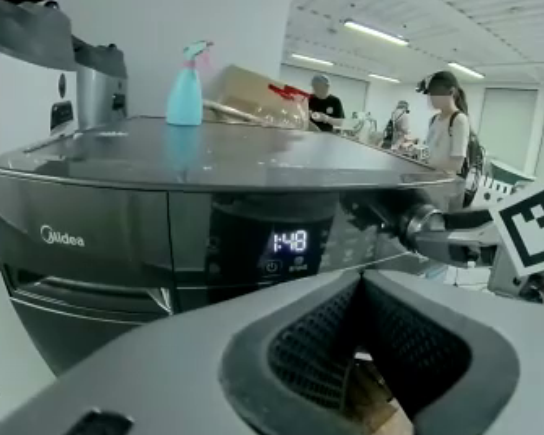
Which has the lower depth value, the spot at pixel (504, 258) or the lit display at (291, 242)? The closer one is the spot at pixel (504, 258).
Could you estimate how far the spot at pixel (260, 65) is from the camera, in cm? Estimated at 184.6 cm.
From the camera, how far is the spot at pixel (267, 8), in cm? It's roughly 152.1 cm from the lens.
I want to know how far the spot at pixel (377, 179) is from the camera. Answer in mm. The camera is 264 mm from the spot at pixel (377, 179).
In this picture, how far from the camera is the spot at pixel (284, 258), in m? I'd say 0.245 m.
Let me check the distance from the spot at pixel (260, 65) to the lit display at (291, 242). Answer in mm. They're about 2048 mm apart.
